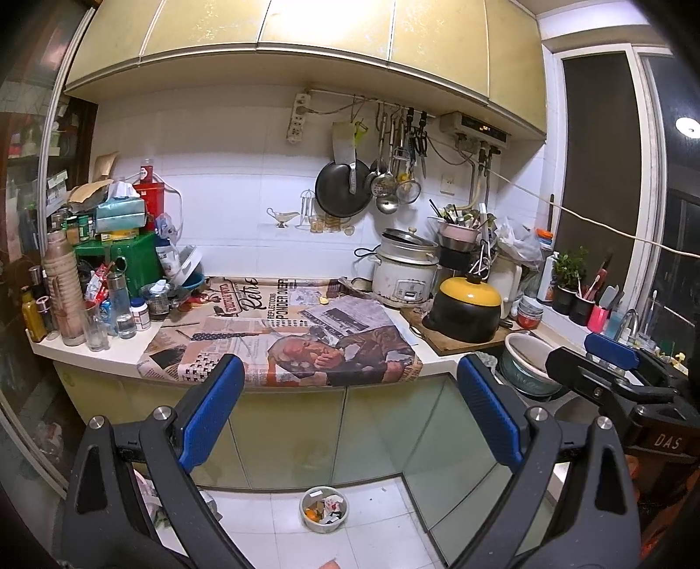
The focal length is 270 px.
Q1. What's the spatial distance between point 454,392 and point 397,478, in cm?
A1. About 66.6 centimeters apart.

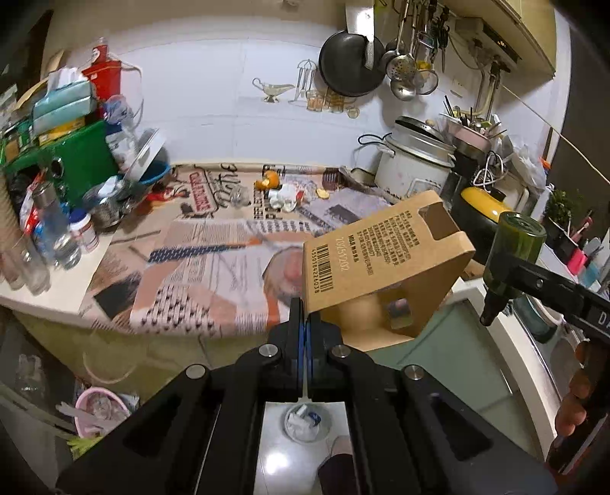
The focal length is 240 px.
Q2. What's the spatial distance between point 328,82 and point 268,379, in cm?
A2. About 75.8 centimeters apart.

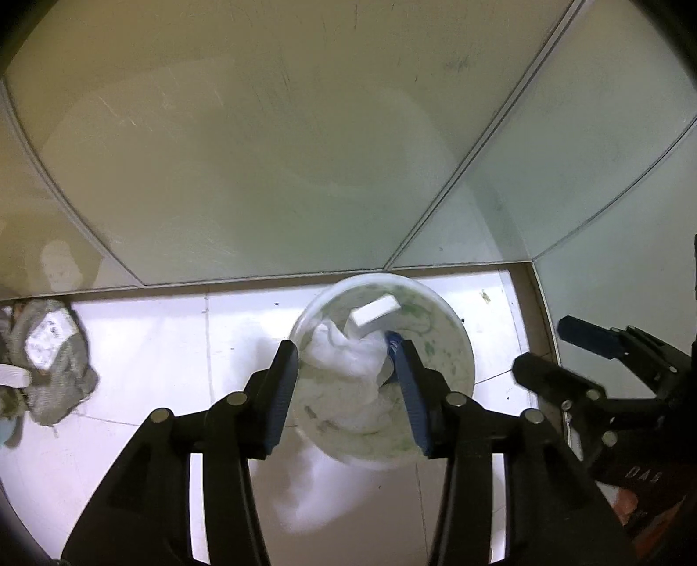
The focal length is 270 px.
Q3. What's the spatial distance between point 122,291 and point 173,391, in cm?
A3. About 18.3 centimeters apart.

